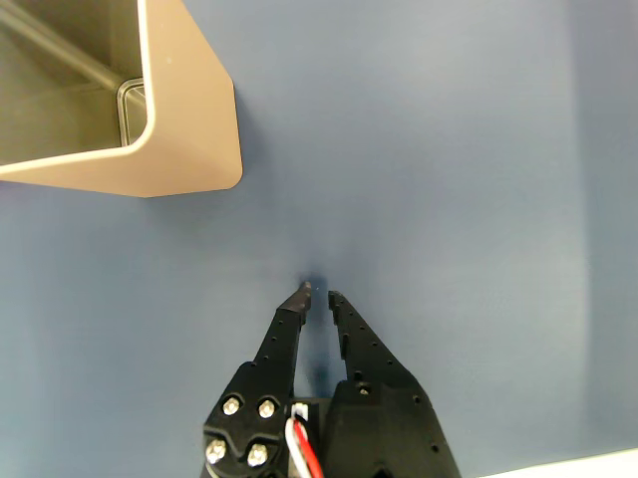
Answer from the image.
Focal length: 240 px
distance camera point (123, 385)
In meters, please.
0.172 m
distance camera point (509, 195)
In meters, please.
0.154 m
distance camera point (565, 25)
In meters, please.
0.150 m
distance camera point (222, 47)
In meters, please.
0.165 m
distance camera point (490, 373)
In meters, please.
0.157 m
